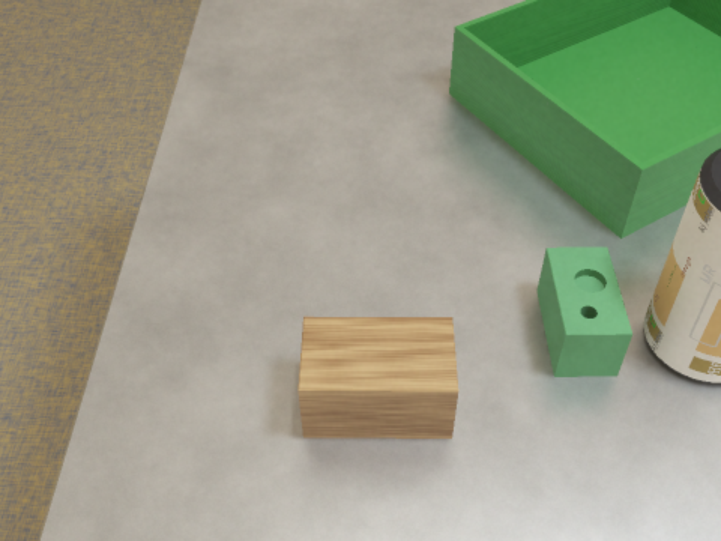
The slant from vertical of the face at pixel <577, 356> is 0 degrees.
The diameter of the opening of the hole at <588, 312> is 0.009 m.
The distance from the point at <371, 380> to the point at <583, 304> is 0.127 m.
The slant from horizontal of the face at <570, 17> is 90 degrees.
